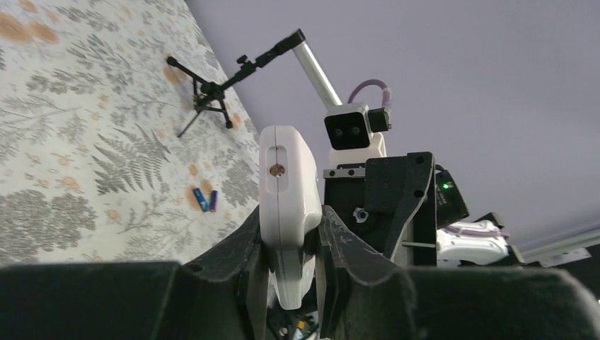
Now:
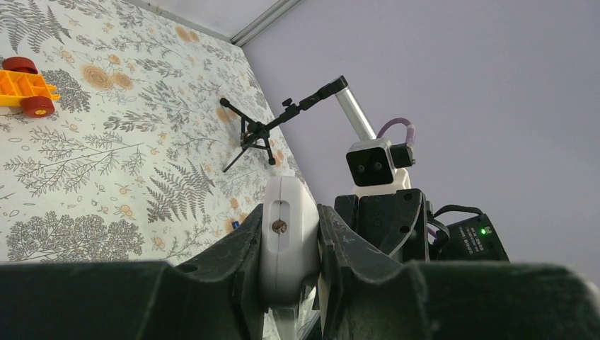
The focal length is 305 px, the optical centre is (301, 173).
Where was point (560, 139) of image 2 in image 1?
[503, 92]
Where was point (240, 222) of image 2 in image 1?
[201, 188]
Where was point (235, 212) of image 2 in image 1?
[195, 178]
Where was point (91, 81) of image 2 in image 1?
[2, 31]
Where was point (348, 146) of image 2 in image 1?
[306, 107]
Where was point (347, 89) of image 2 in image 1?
[304, 44]
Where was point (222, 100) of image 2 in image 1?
[169, 59]
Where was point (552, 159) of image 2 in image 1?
[496, 111]
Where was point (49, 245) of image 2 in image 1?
out of view
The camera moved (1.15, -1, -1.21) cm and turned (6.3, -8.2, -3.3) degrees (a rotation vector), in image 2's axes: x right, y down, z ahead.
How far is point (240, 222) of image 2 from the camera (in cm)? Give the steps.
In image 1: (201, 188)
Lens distortion: small
With the camera's turn undone = (201, 188) rotated by (-6.3, 8.2, 3.3) degrees = (245, 216)
Parallax in y = 216 - 222 = -6 px, too small to triangulate
Depth by eye ~ 56.2 cm
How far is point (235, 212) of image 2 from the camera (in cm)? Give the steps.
In image 1: (195, 178)
Lens distortion: small
With the camera's turn undone = (195, 178) rotated by (-6.3, 8.2, 3.3) degrees = (240, 206)
Parallax in y = 206 - 212 = -6 px, too small to triangulate
Depth by eye ~ 56.3 cm
